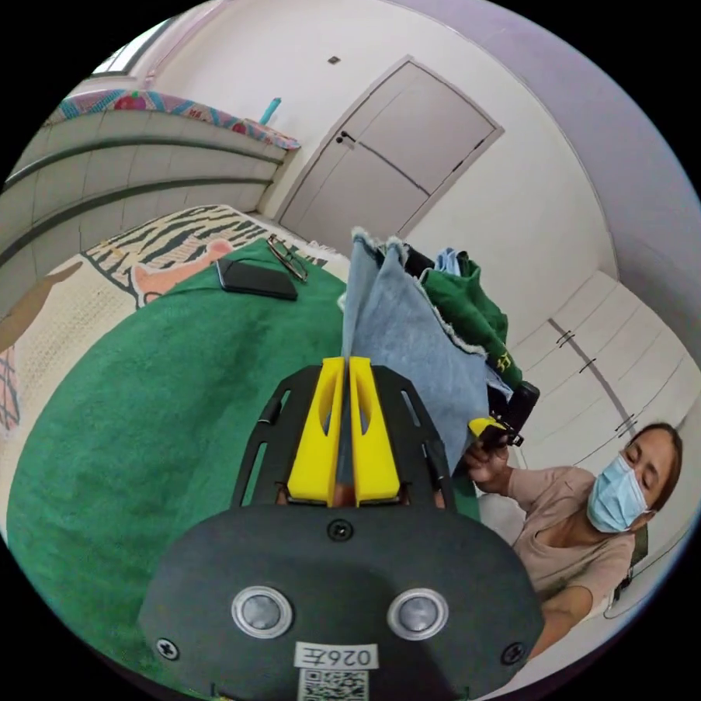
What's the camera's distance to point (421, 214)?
The depth is 1.816 m.

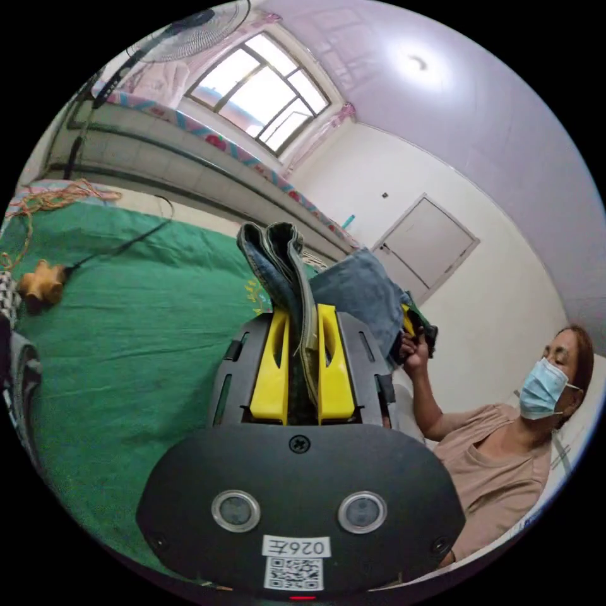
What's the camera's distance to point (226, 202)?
The depth is 1.111 m.

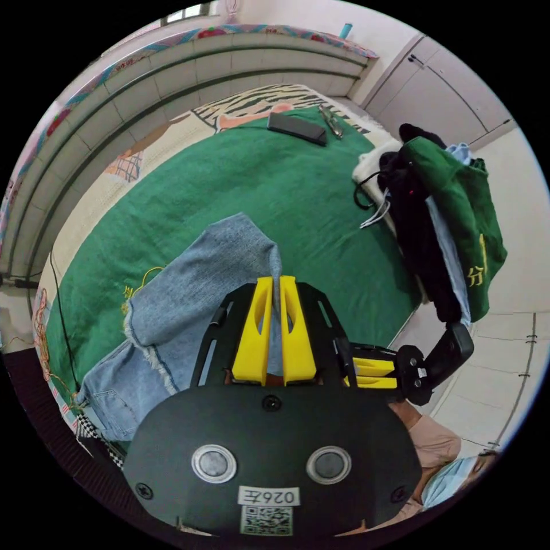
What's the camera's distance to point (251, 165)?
The depth is 0.300 m.

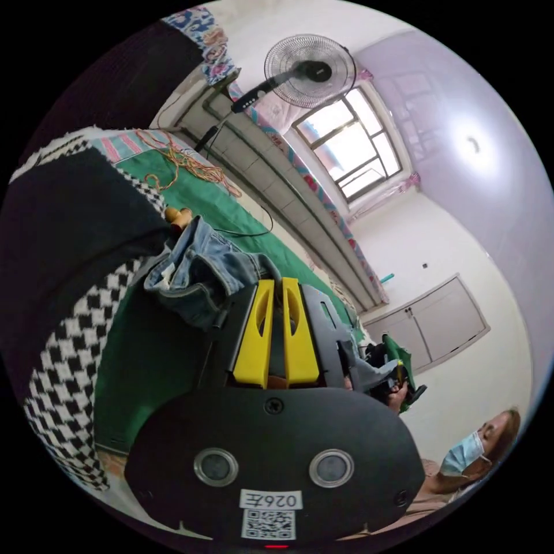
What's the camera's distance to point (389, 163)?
The depth is 2.648 m.

